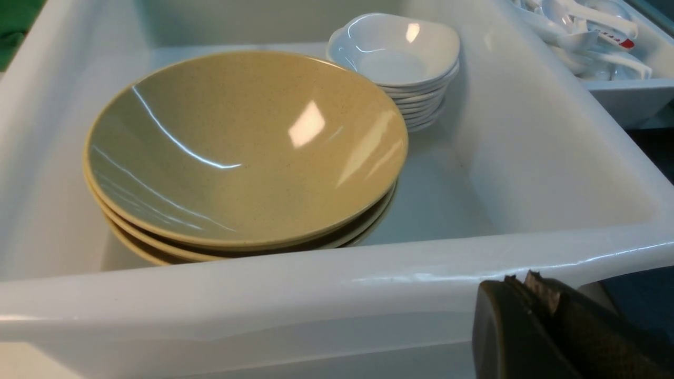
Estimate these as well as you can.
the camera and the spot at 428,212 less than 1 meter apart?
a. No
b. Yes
b. Yes
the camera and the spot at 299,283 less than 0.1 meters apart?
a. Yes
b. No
b. No
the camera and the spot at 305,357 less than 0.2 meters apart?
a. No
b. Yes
a. No
